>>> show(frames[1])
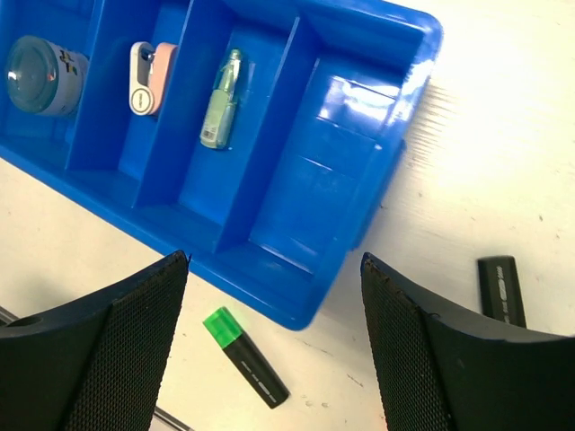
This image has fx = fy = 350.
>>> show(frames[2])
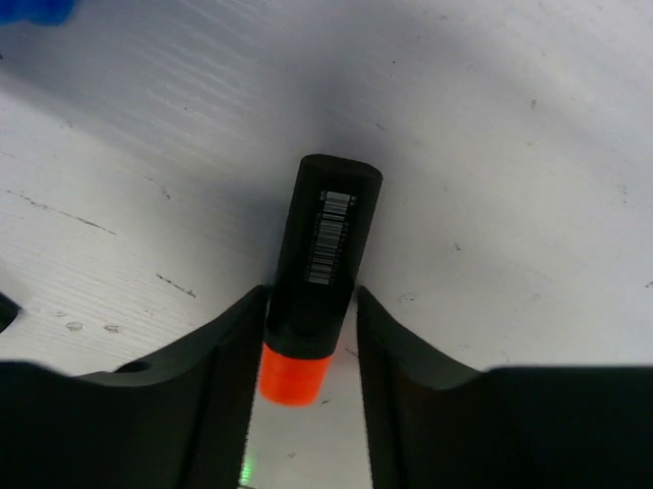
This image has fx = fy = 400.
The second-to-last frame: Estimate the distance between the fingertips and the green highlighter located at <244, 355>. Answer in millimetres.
210 millimeters.
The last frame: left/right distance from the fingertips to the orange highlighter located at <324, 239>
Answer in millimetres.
6 millimeters to the right.
